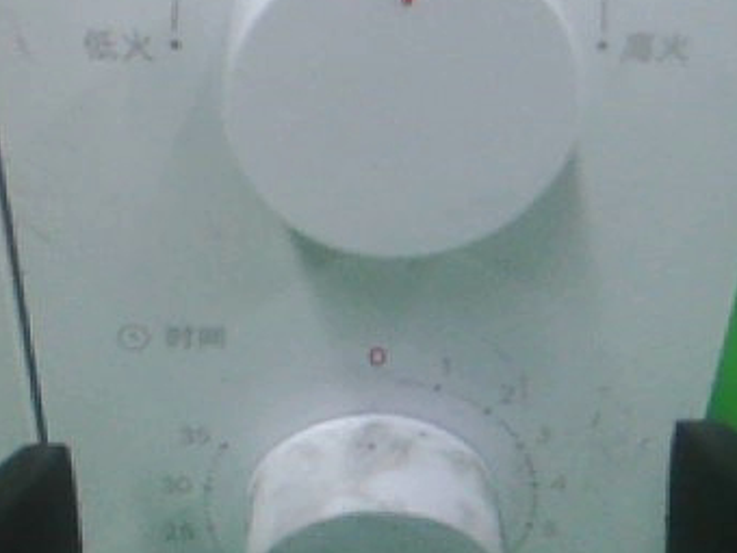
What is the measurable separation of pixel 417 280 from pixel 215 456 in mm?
40

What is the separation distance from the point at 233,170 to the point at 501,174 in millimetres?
34

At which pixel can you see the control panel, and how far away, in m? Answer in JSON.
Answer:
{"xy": [707, 176], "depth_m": 0.133}

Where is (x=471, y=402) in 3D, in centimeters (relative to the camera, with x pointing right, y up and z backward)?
(1.4, -1.7, -15.1)

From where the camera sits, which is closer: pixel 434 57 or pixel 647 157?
pixel 434 57

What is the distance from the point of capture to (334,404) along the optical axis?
15.0 centimetres

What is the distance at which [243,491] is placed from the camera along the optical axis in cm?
15.9

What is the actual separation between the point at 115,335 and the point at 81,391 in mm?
11

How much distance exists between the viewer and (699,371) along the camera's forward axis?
150 mm

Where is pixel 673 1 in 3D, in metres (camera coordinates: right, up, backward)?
(0.034, 0.031, -0.120)

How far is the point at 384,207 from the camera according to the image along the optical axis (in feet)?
0.374

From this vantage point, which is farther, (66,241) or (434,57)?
(66,241)

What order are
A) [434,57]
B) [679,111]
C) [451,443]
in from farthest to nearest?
[451,443] > [679,111] > [434,57]

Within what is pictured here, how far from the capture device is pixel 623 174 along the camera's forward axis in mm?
132

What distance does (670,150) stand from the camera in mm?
131

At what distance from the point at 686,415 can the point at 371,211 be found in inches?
2.58

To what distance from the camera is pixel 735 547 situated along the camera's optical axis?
105 millimetres

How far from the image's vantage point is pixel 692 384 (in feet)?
0.498
